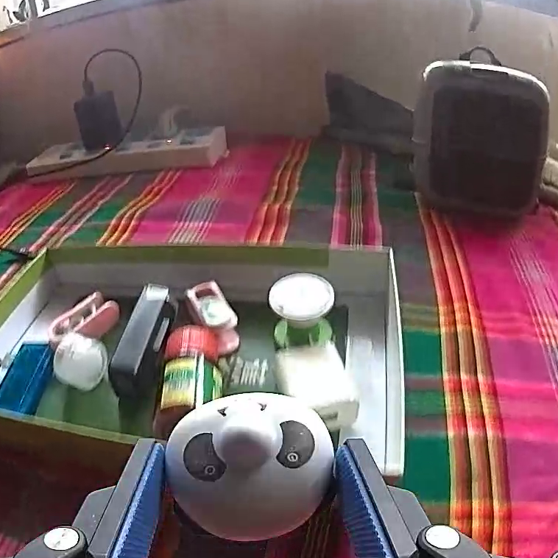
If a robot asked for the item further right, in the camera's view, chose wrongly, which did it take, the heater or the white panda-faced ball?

the white panda-faced ball

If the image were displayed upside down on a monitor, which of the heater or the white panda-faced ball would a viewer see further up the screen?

the white panda-faced ball

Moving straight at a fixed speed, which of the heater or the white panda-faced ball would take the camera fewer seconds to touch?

the white panda-faced ball

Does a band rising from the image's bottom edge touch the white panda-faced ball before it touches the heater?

yes

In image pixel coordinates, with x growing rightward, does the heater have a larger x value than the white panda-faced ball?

yes

